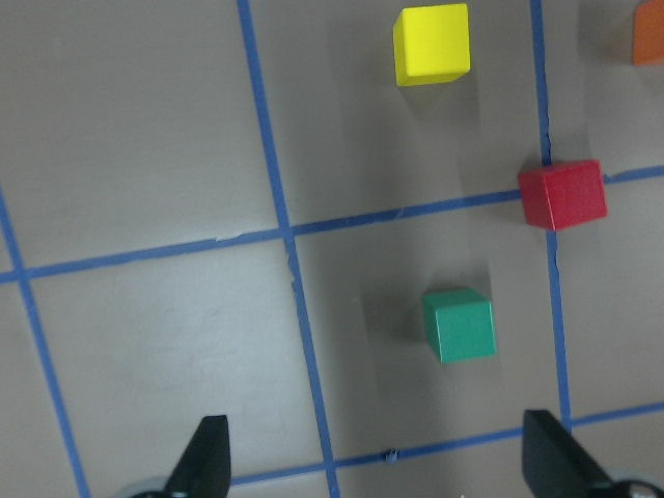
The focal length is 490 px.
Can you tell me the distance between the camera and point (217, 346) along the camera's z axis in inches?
17.80

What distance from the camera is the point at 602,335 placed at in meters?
0.478

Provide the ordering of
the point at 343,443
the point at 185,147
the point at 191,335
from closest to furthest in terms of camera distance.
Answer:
1. the point at 185,147
2. the point at 191,335
3. the point at 343,443

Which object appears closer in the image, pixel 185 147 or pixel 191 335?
pixel 185 147

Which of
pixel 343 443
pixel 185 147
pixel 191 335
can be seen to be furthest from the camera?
pixel 343 443

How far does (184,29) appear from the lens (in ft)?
1.288

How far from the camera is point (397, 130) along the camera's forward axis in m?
0.422

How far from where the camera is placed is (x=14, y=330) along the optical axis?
0.439 meters

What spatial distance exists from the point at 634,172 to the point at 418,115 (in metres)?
0.209

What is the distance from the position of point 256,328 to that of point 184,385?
90 millimetres

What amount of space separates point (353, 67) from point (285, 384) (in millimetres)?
294

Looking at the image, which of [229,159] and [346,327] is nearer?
[229,159]

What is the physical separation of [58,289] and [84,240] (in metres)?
0.053

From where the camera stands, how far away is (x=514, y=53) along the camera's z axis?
41.3 centimetres

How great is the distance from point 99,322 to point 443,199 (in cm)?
33.2

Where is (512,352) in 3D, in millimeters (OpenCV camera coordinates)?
(168, 101, 474)

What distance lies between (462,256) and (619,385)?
21.9 cm

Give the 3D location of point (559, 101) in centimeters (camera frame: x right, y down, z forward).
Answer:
(19.2, -12.9, 42.4)

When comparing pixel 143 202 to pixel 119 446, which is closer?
pixel 143 202

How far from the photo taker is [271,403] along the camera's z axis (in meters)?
0.467

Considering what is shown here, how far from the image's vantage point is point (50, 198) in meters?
0.417

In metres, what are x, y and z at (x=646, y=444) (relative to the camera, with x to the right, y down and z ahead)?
(0.321, 0.206, 0.506)

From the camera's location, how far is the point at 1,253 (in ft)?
1.393
